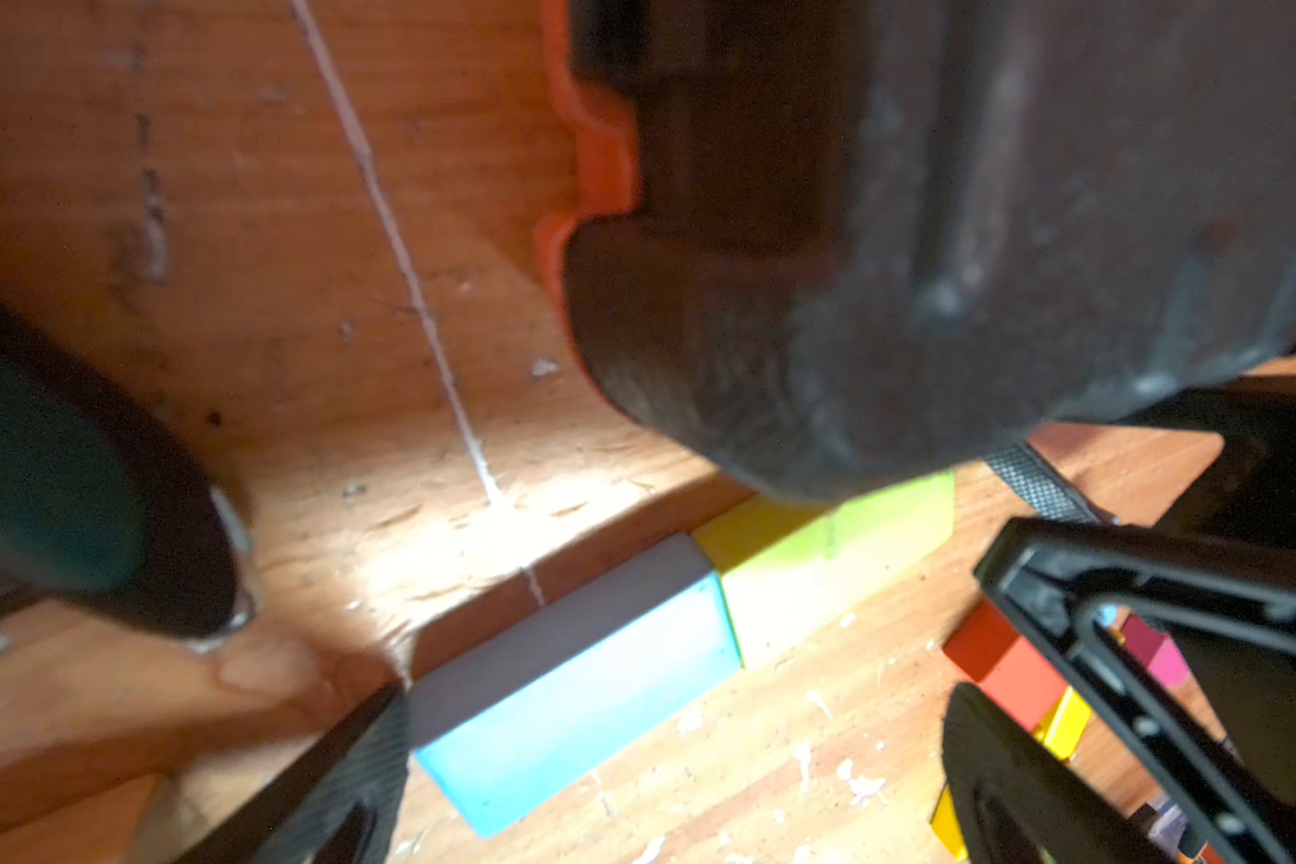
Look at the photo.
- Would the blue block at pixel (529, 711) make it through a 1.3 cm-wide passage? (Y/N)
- N
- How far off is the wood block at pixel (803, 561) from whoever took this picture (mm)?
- around 108 mm
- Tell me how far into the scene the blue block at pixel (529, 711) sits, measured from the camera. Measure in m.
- around 0.09 m
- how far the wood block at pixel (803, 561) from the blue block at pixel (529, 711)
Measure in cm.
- around 6 cm
